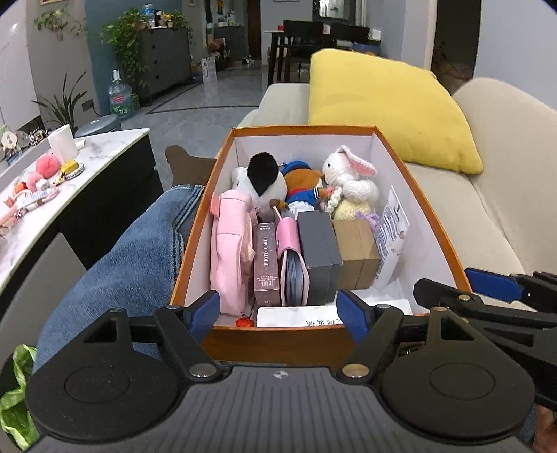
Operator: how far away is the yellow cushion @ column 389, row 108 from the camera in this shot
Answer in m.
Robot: 0.485 meters
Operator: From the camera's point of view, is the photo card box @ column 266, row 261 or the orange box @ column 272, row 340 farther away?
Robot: The photo card box
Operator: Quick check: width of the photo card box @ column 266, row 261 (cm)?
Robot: 2.3 centimeters
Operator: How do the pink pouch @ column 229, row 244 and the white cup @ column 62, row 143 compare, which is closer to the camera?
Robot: The pink pouch
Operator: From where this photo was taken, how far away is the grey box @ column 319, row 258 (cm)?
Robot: 22.7 centimeters
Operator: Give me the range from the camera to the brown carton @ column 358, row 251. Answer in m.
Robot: 0.250 meters
